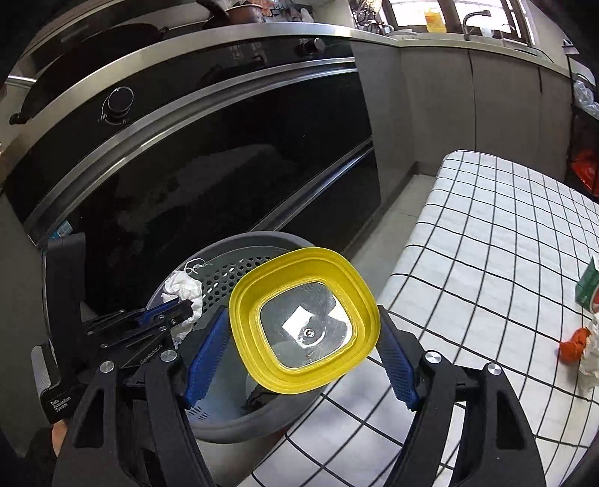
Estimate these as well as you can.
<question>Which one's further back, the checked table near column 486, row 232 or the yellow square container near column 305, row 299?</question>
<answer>checked table</answer>
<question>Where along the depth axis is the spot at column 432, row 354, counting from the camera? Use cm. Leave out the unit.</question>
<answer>7.2</answer>
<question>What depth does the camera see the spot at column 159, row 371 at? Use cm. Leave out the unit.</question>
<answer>6.2</answer>
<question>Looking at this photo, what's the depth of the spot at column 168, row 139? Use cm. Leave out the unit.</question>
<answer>28.5</answer>
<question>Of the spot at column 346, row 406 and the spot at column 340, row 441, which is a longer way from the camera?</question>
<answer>spot at column 346, row 406</answer>
